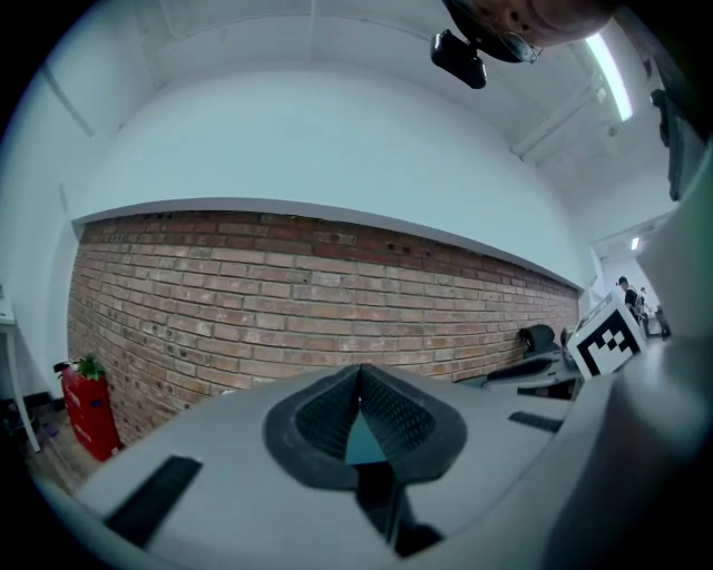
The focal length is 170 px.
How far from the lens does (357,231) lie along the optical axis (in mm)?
678

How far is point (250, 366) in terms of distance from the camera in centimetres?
49.9

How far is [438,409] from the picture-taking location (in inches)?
2.16

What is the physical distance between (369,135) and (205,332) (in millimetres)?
1080

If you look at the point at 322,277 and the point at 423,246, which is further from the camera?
the point at 423,246

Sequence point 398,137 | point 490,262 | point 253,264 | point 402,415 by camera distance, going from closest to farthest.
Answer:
point 402,415 < point 253,264 < point 398,137 < point 490,262

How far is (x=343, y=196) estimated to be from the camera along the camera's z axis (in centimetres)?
53.9

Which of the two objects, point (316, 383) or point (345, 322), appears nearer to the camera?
point (316, 383)

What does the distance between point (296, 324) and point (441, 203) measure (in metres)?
0.765

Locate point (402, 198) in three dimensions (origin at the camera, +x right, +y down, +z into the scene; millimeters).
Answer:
(173, -329, 595)

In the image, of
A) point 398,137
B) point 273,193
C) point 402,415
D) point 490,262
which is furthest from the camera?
point 490,262

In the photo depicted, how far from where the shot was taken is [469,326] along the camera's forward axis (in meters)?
0.725

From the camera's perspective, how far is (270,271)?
0.576 m

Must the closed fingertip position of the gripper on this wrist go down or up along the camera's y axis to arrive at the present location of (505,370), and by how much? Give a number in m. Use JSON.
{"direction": "down", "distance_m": 0.069}

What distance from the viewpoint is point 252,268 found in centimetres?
56.3

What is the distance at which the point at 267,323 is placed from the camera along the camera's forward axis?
543mm

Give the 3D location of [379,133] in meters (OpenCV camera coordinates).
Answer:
(0.105, -0.737, 0.653)

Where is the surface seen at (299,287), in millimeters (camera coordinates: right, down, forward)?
(-212, 14, 590)

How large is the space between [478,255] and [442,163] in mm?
539

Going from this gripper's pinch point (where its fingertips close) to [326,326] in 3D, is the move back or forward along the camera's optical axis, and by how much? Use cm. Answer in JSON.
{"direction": "forward", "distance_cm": 47.6}

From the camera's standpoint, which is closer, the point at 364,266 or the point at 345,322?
the point at 345,322

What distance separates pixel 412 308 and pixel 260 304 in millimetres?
589

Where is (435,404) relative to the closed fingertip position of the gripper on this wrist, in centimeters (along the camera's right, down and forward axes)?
(2.5, -0.2, -5.2)

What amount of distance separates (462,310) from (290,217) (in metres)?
0.881

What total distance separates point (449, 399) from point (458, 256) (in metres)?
0.882

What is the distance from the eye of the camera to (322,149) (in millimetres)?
561

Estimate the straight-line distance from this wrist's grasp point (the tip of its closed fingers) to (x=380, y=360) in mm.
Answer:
554
